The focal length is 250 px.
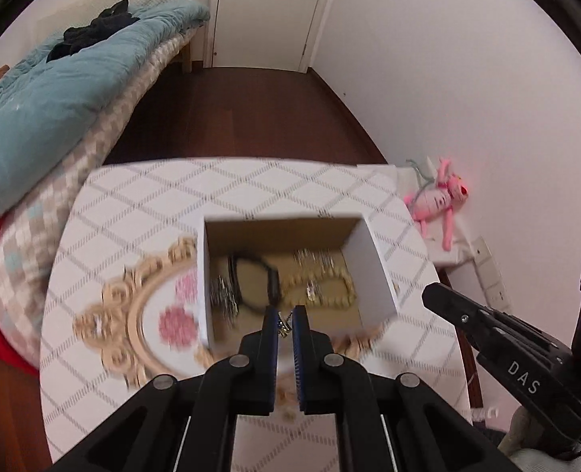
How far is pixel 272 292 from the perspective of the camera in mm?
236

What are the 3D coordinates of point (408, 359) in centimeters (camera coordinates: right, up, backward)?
(14.8, -15.1, -25.2)

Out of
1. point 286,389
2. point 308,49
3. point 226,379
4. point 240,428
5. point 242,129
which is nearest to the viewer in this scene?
point 226,379

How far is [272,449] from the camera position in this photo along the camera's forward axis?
172 millimetres

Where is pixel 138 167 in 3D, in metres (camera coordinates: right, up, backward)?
(-0.243, 0.114, -0.331)

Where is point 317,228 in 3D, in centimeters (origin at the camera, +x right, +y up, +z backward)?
(3.0, 0.8, -27.0)

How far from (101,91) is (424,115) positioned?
109.0cm

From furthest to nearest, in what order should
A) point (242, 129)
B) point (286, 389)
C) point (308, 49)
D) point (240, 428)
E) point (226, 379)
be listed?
point (308, 49) → point (242, 129) → point (286, 389) → point (240, 428) → point (226, 379)

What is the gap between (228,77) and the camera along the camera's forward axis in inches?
62.52

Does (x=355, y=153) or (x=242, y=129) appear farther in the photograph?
(x=355, y=153)

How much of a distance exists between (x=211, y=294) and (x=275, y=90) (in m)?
1.735

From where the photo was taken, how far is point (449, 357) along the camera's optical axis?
0.262m

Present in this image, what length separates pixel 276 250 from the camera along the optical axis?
0.947 ft

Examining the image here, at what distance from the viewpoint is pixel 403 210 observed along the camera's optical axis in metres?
0.400

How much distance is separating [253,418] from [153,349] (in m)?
0.122

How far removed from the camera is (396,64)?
909mm

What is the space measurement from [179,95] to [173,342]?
5.344 feet

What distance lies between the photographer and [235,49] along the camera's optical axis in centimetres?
159.6

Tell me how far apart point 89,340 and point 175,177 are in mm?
254

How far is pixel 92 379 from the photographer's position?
160mm

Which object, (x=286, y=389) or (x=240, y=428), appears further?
(x=286, y=389)

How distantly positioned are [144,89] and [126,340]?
2.440 ft

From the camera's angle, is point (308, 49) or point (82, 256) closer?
point (82, 256)
